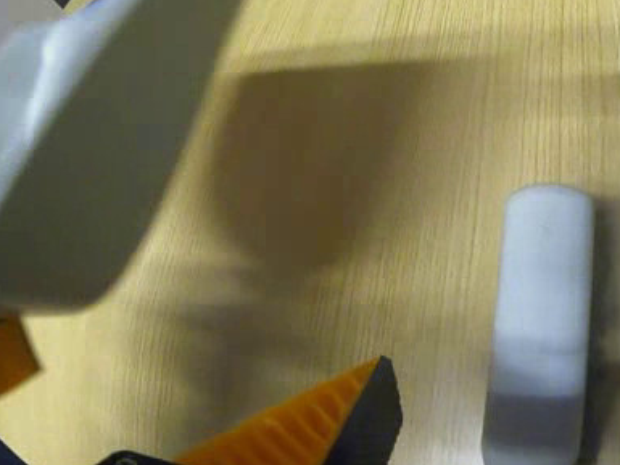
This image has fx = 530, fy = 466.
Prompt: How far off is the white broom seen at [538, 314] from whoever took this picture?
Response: 18.0 cm

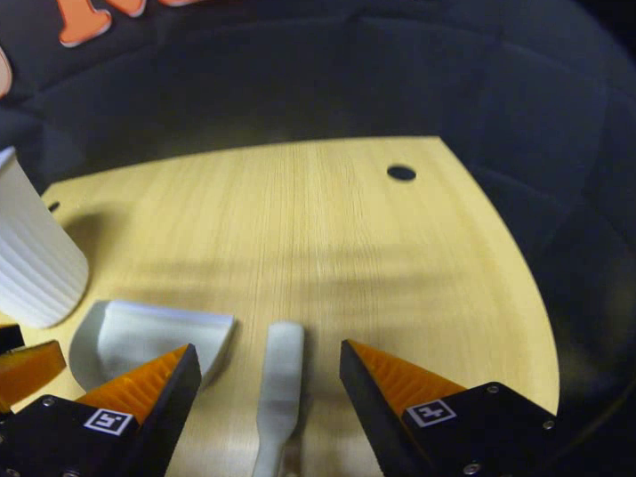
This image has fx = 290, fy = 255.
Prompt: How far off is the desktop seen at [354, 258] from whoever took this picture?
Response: 39.8 cm

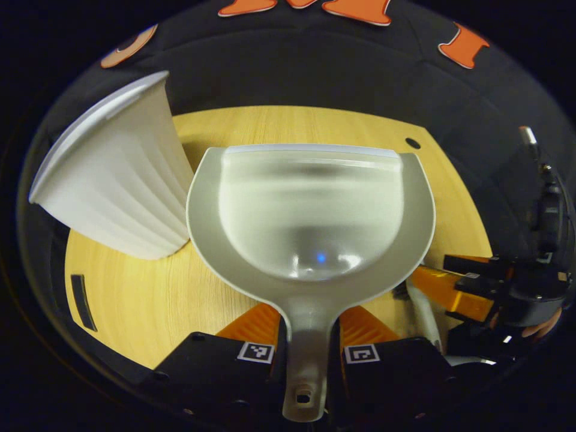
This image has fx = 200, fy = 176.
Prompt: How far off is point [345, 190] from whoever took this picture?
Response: 16.1 cm

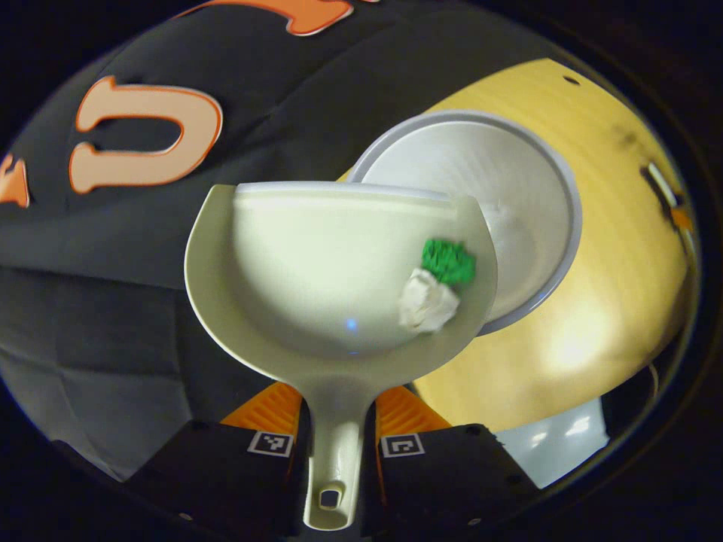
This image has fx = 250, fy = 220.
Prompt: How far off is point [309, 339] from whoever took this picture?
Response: 15.0 cm

